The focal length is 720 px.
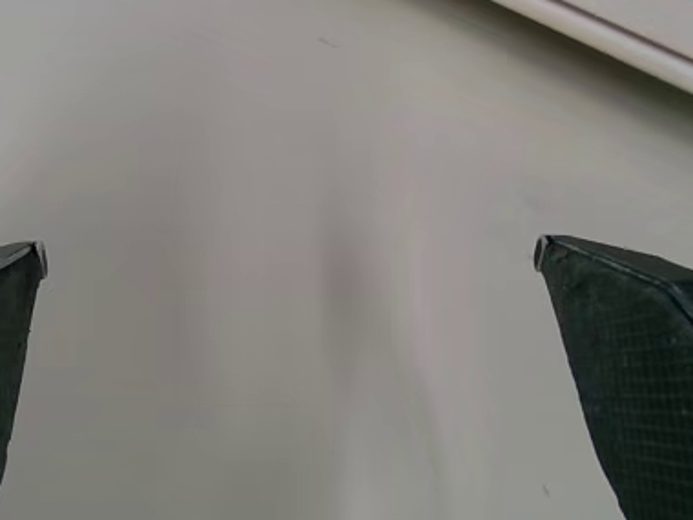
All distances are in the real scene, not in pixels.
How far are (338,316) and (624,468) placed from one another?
0.10 metres

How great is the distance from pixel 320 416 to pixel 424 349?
0.106 feet

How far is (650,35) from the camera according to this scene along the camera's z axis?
253 millimetres

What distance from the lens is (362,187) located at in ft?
0.72

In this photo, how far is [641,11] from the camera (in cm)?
25.0

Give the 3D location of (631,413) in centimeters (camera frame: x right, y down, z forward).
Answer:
(3.1, 1.7, 8.5)

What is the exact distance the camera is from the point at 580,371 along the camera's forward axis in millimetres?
98

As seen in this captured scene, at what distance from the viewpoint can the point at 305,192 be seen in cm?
21.0

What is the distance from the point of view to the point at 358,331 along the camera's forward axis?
0.589 feet

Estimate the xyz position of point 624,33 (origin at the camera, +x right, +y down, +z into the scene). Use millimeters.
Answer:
(97, -80, 260)

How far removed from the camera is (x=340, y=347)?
175 millimetres

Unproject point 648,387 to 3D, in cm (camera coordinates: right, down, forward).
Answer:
(3.2, 1.4, 8.2)

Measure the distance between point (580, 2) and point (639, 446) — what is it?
21.4 cm

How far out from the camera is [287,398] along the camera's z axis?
0.16 m

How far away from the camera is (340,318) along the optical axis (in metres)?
0.18
